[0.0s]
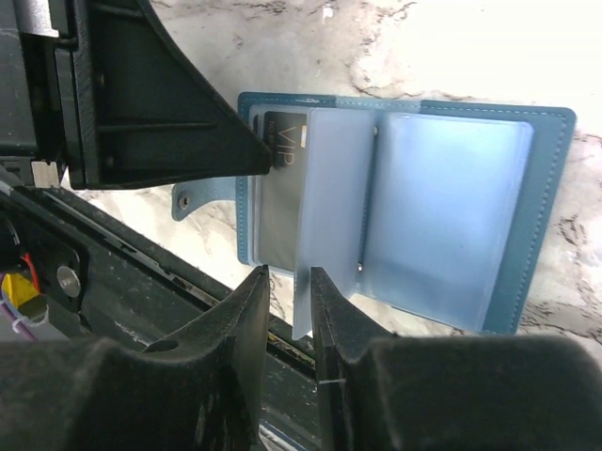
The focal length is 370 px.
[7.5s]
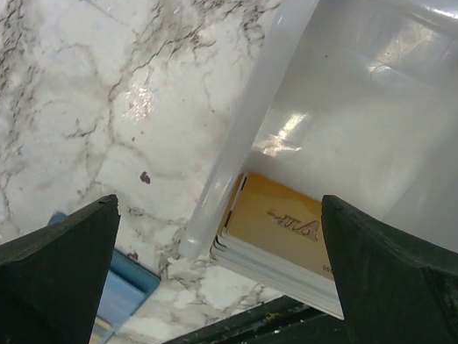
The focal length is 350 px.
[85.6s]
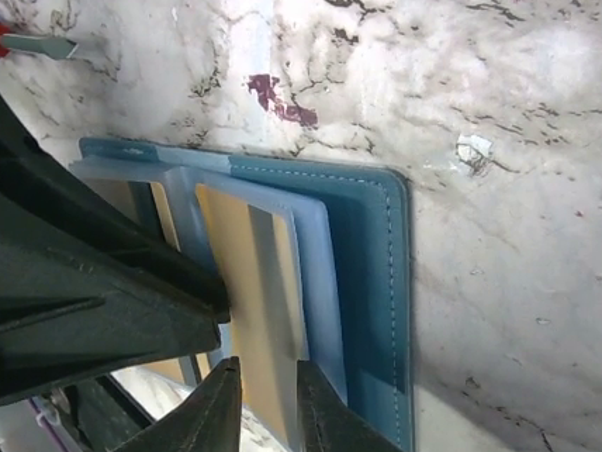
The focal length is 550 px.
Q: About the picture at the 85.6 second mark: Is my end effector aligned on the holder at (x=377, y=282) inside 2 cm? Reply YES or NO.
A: NO
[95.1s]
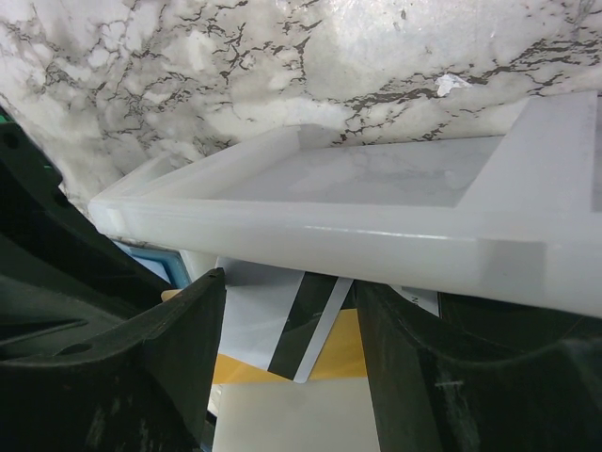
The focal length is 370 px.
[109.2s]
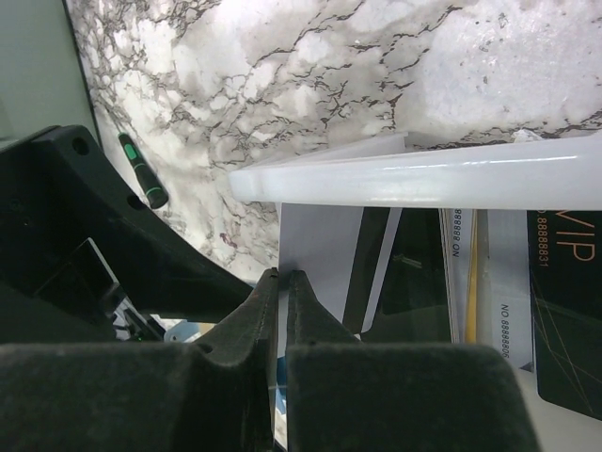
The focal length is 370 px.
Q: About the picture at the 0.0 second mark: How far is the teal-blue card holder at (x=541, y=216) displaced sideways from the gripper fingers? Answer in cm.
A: right: 10.2
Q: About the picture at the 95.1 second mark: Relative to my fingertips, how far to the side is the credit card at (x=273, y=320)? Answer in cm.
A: left: 0.7
